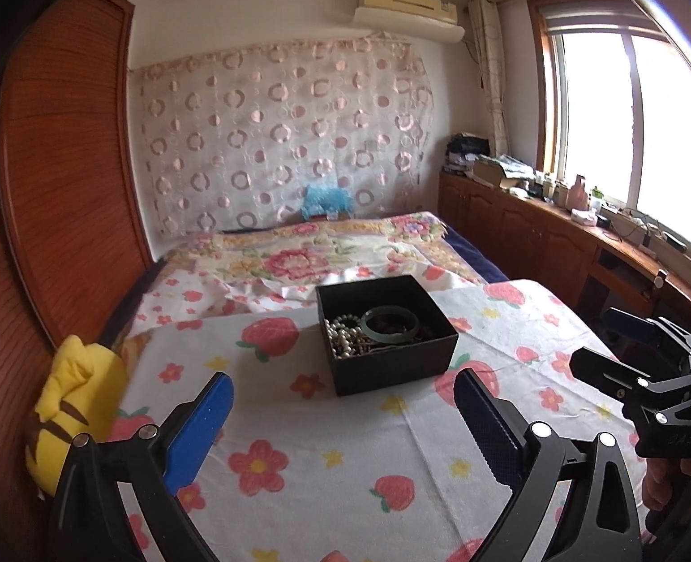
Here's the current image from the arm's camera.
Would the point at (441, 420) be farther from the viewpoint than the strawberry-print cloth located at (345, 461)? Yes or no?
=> Yes
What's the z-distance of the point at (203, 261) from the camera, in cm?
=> Approx. 109 cm
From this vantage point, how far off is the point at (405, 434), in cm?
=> Approx. 22 cm
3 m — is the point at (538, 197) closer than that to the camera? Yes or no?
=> Yes
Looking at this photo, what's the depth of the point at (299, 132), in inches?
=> Approx. 71 in
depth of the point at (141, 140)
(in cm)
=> Approx. 146 cm
